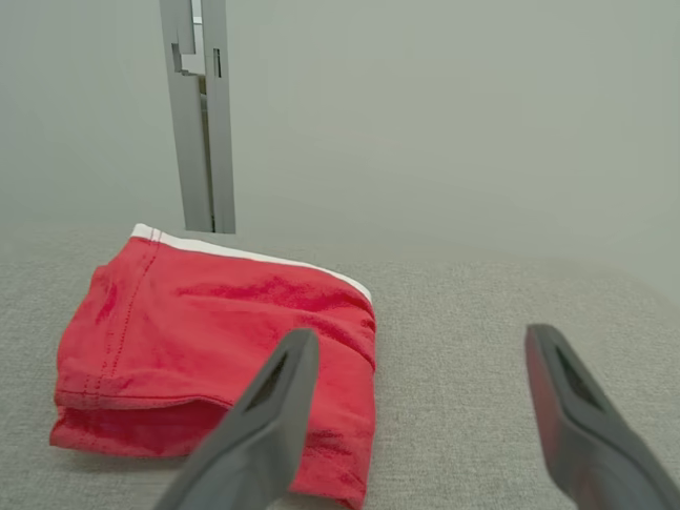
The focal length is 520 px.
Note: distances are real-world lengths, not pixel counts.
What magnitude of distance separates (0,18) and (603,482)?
87.8cm

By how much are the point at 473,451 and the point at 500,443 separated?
0.061 ft

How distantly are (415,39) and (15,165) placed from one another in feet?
1.960

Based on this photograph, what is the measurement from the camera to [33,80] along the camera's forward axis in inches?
29.92

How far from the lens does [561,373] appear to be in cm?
8.7

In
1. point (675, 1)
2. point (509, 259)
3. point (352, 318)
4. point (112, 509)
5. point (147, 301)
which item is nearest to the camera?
point (112, 509)

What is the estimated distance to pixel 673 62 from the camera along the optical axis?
70.6 cm

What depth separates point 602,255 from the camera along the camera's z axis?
82.8cm

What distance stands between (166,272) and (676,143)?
77.2cm

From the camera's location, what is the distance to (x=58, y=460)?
24.8 centimetres

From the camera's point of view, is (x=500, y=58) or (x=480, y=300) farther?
(x=500, y=58)

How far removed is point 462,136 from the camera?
2.503 ft

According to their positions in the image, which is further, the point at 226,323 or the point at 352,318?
the point at 352,318

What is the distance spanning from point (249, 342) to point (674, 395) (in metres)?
0.283

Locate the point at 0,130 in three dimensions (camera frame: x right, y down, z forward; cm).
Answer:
(-47.2, -17.1, 78.9)

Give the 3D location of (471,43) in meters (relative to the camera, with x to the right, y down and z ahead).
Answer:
(0.178, -0.285, 0.711)

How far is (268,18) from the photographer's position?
0.713 metres

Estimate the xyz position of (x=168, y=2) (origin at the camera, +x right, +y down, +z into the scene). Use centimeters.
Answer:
(-21.5, -31.9, 71.3)

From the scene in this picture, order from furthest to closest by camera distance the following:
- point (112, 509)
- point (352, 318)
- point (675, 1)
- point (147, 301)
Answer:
1. point (675, 1)
2. point (352, 318)
3. point (147, 301)
4. point (112, 509)

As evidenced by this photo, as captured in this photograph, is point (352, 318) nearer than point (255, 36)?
Yes

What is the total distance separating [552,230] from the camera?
0.818 meters

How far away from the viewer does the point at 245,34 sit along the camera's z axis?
723 millimetres

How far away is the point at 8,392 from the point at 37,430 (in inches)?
1.47
